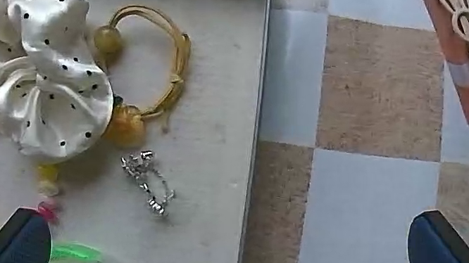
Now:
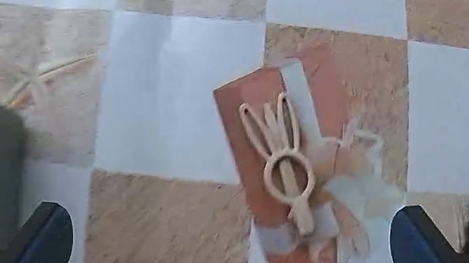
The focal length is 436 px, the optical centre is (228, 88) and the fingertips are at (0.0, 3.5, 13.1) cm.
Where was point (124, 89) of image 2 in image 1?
out of view
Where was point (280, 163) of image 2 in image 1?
[460, 17]
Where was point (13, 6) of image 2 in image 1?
out of view
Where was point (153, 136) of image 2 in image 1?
out of view
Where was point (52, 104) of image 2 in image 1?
out of view
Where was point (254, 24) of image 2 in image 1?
out of view
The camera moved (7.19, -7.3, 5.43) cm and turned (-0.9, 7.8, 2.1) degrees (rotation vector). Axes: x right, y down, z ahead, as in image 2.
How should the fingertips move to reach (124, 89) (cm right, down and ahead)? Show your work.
Match in image 1: out of view, so can't triangulate
Depth by eye ~ 17.0 cm
Right of the camera = (x - centre x) * depth / focal length = (124 - 228) * 17.0 / 436 = -4.1 cm
Down from the camera = (y - centre y) * depth / focal length = (89 - 88) * 17.0 / 436 = 0.0 cm
From the fingertips = (right, down, depth) - fingertips = (-4.1, 0.0, 17.0) - (0.0, 3.5, 13.1) = (-4.1, -3.5, 3.9) cm
Between the fingers? no
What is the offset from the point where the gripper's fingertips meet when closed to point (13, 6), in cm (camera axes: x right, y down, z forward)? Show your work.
Match in image 1: out of view, so can't triangulate
Depth by eye ~ 17.5 cm
Right of the camera ~ -9.6 cm
Down from the camera ~ -3.7 cm
From the fingertips = (right, down, depth) - fingertips = (-9.6, -3.7, 17.5) - (0.0, 3.5, 13.1) = (-9.6, -7.2, 4.4) cm
Between the fingers? no
